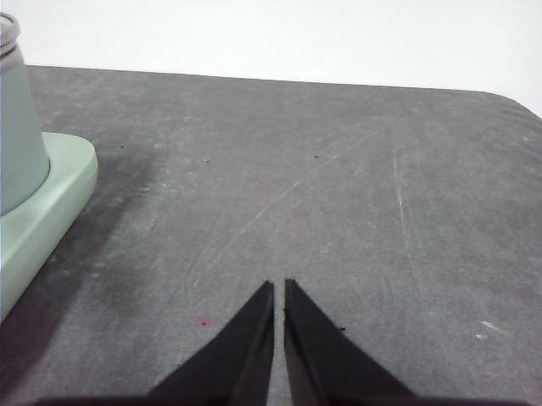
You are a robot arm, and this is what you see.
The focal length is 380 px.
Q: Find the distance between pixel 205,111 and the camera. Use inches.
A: 21.8 in from the camera.
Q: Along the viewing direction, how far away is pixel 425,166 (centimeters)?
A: 45.8 cm.
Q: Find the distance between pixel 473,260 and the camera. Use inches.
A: 12.8 in.
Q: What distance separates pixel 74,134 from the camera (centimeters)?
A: 46.4 cm from the camera.
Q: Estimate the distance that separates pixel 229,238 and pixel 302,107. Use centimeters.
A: Roughly 33.3 cm.
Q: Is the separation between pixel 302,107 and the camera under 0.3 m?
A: no
